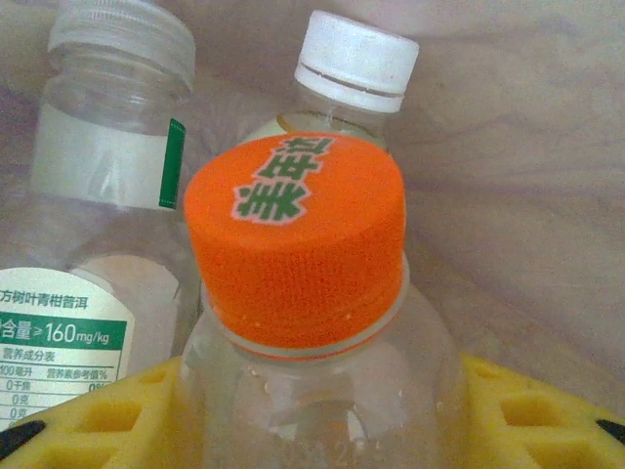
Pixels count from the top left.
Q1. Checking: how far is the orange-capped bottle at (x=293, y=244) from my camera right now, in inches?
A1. 2.0 inches from the camera.

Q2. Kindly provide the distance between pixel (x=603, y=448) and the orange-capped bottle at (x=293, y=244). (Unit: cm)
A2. About 5.1 centimeters, straight-line.

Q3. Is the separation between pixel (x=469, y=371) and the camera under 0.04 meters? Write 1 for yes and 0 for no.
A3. 0

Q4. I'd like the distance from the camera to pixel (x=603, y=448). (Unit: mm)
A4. Roughly 52 millimeters from the viewpoint.

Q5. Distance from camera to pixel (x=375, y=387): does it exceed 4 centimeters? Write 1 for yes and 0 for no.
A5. 1

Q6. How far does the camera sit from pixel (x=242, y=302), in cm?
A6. I'd estimate 5.7 centimeters.

